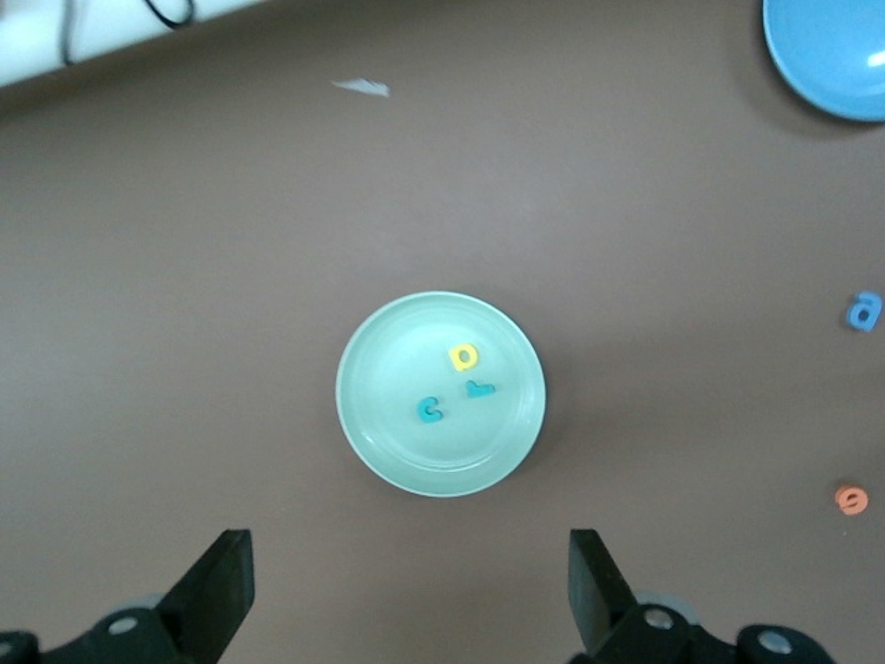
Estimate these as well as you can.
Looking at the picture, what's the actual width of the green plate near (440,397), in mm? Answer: approx. 197 mm
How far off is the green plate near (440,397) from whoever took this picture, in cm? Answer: approx. 52.5 cm
